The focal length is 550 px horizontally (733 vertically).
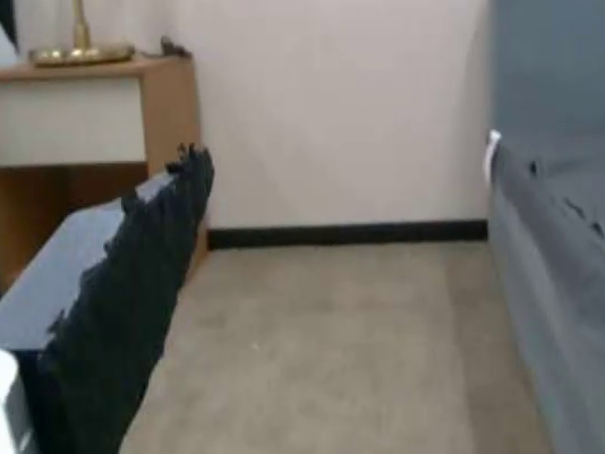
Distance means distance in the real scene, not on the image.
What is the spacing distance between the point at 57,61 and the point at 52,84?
0.166 feet

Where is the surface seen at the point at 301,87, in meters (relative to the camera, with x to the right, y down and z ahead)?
(0.003, -0.301, 1.581)

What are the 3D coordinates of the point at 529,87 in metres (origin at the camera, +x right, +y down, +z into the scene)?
(0.573, -0.263, 1.306)

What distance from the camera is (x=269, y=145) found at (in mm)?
1632

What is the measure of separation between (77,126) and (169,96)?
214 mm

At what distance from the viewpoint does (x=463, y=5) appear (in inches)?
56.97

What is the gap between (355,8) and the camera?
1.506 m

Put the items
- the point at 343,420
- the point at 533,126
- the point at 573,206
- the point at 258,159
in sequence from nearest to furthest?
the point at 573,206, the point at 343,420, the point at 533,126, the point at 258,159

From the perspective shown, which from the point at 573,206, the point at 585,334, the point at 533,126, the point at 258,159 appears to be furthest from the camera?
the point at 258,159

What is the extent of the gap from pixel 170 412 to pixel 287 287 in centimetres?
45.7

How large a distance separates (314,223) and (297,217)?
0.170ft

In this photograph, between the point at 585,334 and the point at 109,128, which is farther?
the point at 109,128

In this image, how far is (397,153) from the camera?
5.149 feet

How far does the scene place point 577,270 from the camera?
24.03 inches

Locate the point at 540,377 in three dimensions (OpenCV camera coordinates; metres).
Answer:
(0.351, 0.168, 0.777)

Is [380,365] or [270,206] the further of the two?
[270,206]

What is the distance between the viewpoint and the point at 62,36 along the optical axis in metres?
1.665

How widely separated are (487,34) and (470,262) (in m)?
0.475

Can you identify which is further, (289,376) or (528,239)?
(289,376)

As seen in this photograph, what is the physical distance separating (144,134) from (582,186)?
3.142 ft

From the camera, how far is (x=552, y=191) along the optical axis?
79.1 cm

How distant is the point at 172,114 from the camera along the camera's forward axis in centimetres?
146.1

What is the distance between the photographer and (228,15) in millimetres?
1578
